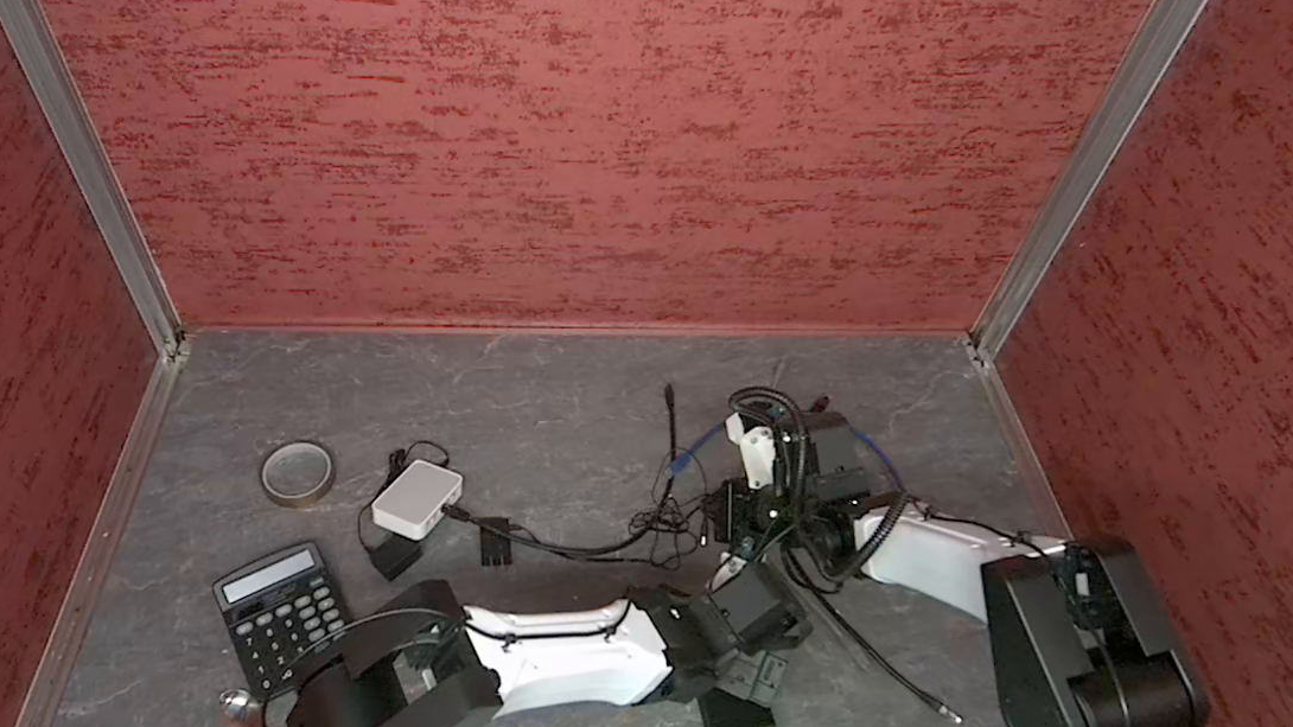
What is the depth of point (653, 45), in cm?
93.9
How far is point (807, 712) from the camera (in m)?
0.899
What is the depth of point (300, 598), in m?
0.942
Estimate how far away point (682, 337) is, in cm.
125.3
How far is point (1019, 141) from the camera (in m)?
1.040
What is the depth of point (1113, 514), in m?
1.017
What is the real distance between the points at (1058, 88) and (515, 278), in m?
0.691
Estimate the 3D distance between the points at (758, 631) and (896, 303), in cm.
71.6
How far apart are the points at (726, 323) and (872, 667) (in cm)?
54.0
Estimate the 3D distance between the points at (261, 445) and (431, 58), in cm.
52.0
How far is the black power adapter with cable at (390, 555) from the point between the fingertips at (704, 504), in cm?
36.5
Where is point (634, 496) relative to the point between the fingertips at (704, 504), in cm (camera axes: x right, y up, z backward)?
-7.1, 0.1, -8.6
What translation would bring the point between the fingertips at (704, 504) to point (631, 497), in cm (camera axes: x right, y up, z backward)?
-7.4, 0.0, -8.9
